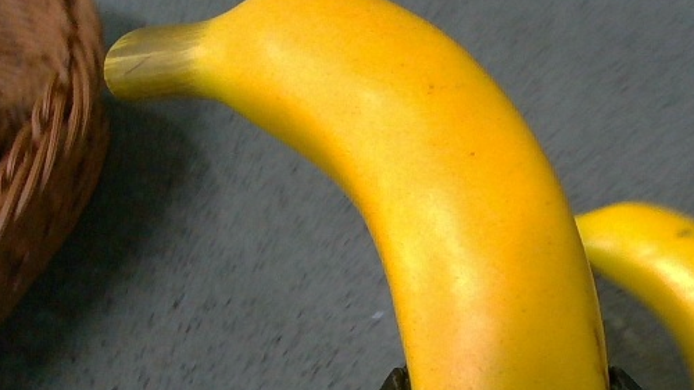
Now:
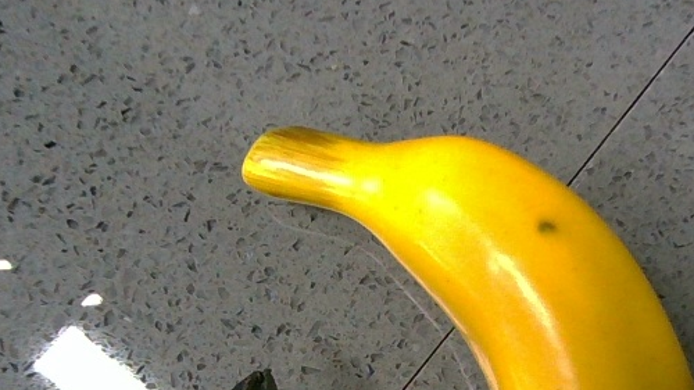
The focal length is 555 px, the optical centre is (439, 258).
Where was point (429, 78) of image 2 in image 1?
[586, 183]
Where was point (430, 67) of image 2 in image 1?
[584, 177]
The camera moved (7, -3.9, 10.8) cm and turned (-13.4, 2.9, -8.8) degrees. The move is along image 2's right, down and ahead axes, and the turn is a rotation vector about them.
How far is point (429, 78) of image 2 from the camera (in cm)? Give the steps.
Same point in image 1: (586, 183)
Lens distortion: small
With the camera's turn undone = (586, 183) rotated by (13.4, -2.9, 8.8) degrees = (584, 69)
Parallax in x = 584 − 429 = 155 px
Pixels from centre = 584 − 439 = 145 px
Depth = (focal length × move right − pixels from centre × move ahead) / parallax = (555 × 7 − 145 × 10.8) / 155 = (3885 − 1566) / 155 = 2319 / 155 = 15.0 cm
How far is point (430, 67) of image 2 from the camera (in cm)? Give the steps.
Same point in image 1: (584, 177)
Lens distortion: small
With the camera's turn undone = (584, 177) rotated by (13.4, -2.9, 8.8) degrees = (583, 62)
Parallax in x = 583 − 430 = 153 px
Pixels from centre = 583 − 439 = 144 px
Depth = (focal length × move right − pixels from centre × move ahead) / parallax = (555 × 7 − 144 × 10.8) / 153 = (3885 − 1555.2) / 153 = 2329.8 / 153 = 15.2 cm
